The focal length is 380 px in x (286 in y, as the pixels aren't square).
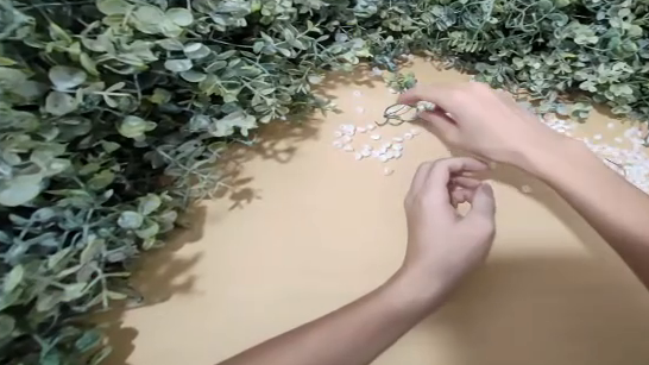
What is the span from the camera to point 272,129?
1.364 feet

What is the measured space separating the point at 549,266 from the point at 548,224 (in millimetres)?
49

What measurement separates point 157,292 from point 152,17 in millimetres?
252

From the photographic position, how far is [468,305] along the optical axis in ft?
1.02

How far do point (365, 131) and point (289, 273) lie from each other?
176mm

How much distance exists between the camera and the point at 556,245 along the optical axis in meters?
0.33

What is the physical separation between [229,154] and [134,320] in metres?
0.17

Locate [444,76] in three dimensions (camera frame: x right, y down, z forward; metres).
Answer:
(0.147, -0.173, 0.450)

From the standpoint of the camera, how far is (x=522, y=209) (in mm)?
348

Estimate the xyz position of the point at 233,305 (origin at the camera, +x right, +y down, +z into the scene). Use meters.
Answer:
(-0.057, 0.108, 0.341)

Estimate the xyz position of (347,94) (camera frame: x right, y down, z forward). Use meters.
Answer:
(0.023, -0.129, 0.432)

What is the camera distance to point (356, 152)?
39.2cm

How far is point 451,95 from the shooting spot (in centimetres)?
27.1

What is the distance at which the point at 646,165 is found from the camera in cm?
36.0

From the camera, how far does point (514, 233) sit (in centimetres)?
33.8

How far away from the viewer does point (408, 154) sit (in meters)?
0.39
